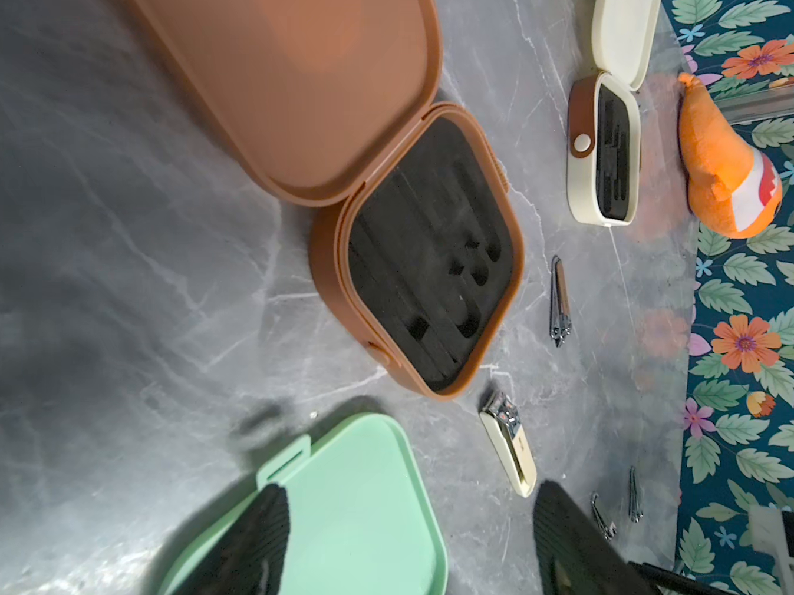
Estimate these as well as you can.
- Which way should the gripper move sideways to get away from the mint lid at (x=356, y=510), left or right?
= right
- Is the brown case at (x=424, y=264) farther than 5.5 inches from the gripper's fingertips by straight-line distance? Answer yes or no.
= No.
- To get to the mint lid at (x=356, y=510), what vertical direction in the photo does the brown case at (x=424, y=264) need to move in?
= down
